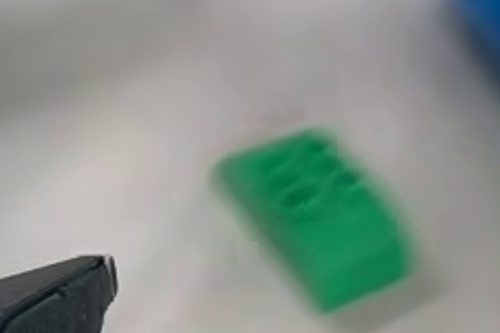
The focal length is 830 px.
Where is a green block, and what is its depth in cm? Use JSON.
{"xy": [313, 202], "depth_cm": 23.8}
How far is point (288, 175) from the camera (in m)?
0.246
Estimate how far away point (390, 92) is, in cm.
31.0
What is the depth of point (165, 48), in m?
0.321
